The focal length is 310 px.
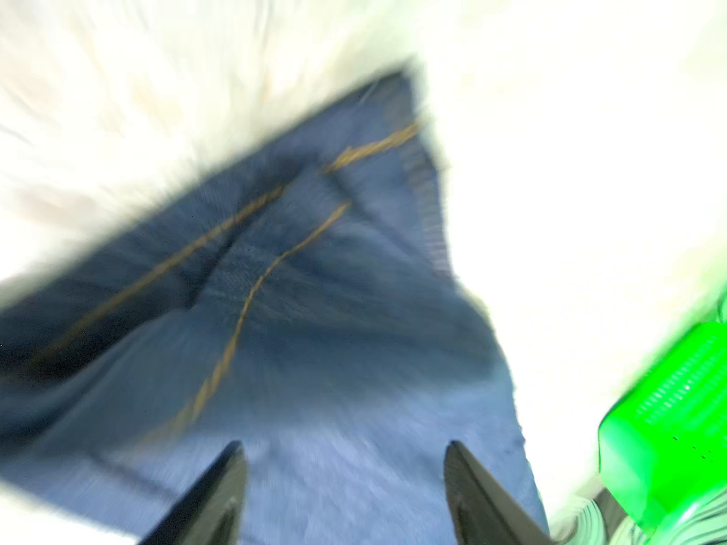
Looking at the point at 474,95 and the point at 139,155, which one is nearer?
the point at 139,155

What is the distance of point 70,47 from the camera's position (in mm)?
60

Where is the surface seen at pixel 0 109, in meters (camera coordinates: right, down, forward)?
(-0.073, -0.031, 0.058)

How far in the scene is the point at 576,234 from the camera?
184 millimetres

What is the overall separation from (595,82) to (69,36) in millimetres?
179

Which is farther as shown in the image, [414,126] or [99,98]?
[414,126]

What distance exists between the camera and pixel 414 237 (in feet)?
0.410

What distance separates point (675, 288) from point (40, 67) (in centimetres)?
44.6

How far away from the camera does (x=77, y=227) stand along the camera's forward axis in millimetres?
71

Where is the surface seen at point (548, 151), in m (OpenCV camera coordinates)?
(0.082, -0.050, 0.143)

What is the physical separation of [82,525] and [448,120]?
19.3cm

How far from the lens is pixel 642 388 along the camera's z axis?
1.292 feet

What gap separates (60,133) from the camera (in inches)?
2.50

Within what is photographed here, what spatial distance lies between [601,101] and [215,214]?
0.558 ft

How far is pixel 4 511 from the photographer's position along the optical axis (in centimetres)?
8.9

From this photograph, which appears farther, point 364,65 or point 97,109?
point 364,65

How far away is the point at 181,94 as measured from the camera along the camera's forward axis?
2.81 inches

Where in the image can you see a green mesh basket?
(689, 425)
